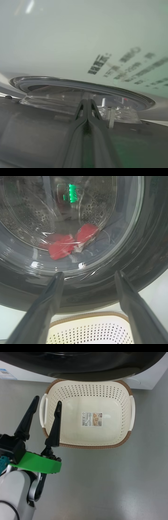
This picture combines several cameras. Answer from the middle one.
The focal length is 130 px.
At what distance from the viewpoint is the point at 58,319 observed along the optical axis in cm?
40.1

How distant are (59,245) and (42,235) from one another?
5.1cm

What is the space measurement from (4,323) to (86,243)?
0.346 metres

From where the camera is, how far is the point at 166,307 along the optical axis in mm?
612

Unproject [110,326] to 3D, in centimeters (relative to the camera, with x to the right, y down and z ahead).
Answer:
(9.2, 22.6, 44.9)

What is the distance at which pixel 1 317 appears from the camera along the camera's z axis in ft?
1.271

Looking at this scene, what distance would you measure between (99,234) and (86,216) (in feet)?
0.188

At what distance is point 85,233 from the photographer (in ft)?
1.138

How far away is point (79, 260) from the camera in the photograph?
332 millimetres

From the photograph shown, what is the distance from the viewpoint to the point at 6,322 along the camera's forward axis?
1.330 ft

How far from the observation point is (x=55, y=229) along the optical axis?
13.64 inches

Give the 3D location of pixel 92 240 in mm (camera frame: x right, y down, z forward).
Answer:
(23, -50, 340)

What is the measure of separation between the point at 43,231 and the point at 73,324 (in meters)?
0.296

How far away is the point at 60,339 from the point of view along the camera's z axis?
43.0 cm

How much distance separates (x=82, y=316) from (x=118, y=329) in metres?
0.138

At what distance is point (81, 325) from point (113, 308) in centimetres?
11.6

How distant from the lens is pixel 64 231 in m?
0.351

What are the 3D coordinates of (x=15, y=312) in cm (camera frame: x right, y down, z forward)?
(-19.1, 15.0, 38.0)
